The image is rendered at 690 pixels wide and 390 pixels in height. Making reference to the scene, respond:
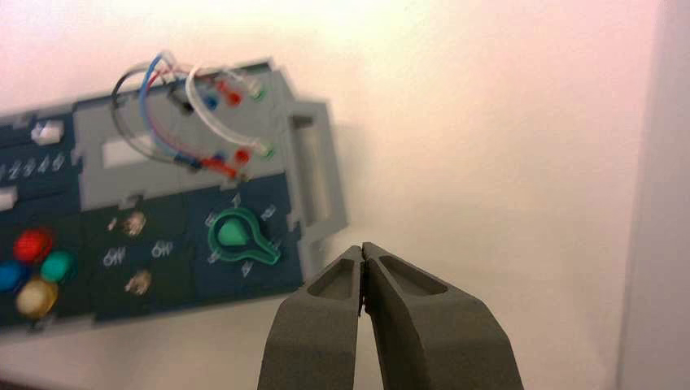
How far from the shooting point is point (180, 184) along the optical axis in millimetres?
315

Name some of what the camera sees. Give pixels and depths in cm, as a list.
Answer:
- box (163, 203): 31.5 cm

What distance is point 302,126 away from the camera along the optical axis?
0.317m

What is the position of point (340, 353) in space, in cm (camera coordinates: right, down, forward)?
(0.0, 3.2, 7.0)

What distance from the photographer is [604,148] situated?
0.303m

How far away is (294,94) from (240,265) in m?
0.163

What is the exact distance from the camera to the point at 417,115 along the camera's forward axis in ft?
1.056

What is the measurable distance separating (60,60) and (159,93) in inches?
5.10

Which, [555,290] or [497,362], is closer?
[497,362]

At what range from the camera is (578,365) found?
0.955ft

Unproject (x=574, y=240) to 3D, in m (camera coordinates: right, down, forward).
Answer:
(0.205, 0.038, 0.300)

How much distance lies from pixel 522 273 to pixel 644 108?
7.13 inches

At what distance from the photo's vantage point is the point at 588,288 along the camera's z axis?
11.63 inches

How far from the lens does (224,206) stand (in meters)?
0.309

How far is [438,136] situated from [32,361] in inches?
17.43

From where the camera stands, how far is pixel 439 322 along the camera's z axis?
0.246 ft

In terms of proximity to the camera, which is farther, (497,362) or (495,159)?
(495,159)
